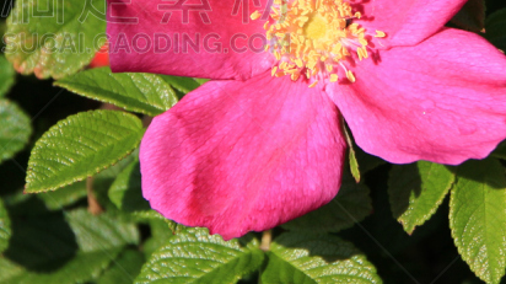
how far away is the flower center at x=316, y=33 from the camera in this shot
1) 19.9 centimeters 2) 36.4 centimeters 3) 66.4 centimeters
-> 1)
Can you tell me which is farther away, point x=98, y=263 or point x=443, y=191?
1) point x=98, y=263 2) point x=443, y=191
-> 1)
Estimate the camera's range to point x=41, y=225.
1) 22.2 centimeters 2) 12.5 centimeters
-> 1)
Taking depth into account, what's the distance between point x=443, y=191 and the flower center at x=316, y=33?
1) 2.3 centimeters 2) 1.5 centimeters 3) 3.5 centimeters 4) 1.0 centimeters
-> 3)
